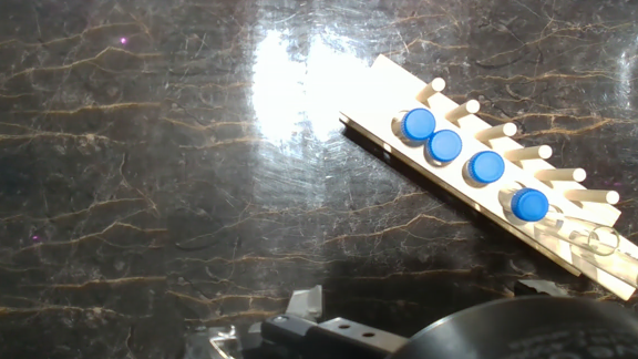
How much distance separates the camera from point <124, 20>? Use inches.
Point <124, 20> sits about 16.6 in away.

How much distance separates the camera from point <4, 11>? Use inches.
Point <4, 11> sits about 16.6 in away.

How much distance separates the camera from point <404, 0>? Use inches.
Point <404, 0> sits about 16.4 in away.

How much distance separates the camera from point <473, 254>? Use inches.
Point <473, 254> sits about 16.7 in away.

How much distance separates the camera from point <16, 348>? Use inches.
Point <16, 348> sits about 16.9 in away.

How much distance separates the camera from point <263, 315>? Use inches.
Point <263, 315> sits about 16.8 in away.

